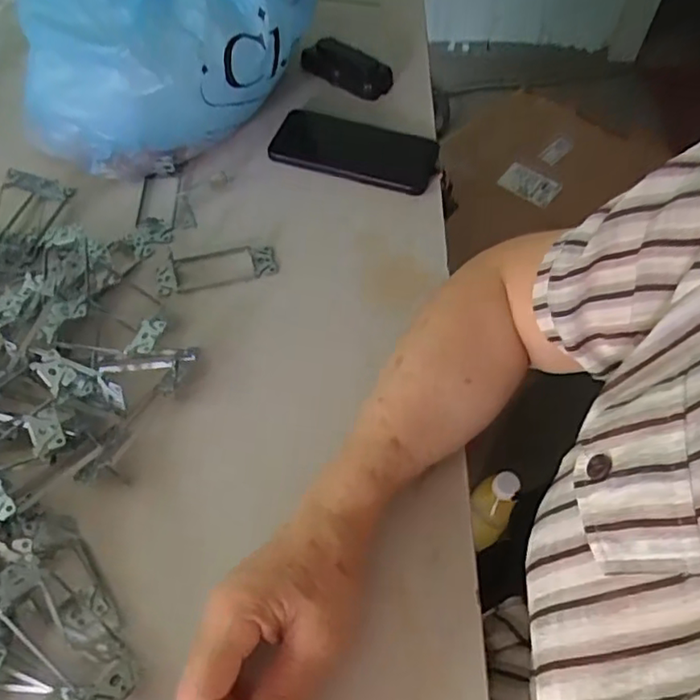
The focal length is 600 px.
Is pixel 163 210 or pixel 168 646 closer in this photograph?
pixel 168 646

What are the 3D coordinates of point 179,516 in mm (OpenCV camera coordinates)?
(-124, 121, 437)

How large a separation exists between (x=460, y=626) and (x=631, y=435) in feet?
0.625

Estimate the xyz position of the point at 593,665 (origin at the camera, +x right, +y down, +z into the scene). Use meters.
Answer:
(0.105, 0.136, 0.260)

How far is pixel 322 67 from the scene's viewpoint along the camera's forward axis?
0.713 m

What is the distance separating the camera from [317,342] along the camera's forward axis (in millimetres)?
504

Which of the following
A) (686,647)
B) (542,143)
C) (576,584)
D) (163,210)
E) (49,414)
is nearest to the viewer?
(686,647)

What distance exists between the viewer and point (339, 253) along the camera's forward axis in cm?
55.2

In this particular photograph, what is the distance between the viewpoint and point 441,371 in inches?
16.24

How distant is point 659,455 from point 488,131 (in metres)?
1.051

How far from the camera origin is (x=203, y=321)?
20.00 inches

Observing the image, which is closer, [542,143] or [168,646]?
[168,646]

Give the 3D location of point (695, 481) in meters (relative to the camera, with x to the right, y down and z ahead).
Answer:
(0.143, 0.054, 0.248)

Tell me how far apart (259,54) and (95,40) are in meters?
0.139

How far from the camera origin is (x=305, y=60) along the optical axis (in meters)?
0.708

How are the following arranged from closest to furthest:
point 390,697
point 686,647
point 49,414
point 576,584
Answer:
point 686,647
point 576,584
point 390,697
point 49,414

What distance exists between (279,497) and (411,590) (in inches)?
4.69

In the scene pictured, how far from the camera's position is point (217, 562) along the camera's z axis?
0.432 metres

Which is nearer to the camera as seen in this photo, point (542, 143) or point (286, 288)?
point (286, 288)

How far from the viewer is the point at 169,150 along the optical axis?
22.82 inches

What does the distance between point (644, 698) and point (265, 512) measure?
28.2 centimetres

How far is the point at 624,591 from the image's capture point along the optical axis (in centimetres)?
26.1
